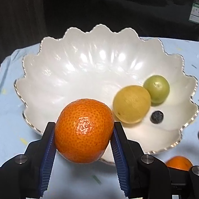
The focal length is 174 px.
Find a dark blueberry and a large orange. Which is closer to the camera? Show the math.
Dark blueberry: at (158, 116), depth ≈ 24.9 cm
Large orange: at (83, 130), depth ≈ 9.5 cm
Comparison: 9.5 < 24.9
Answer: large orange
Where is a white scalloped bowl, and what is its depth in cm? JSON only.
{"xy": [86, 66], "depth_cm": 34.5}
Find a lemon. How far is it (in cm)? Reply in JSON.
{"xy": [131, 104], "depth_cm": 22.7}
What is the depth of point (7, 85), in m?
0.315
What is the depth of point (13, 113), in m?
0.272
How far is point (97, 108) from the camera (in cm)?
10.5
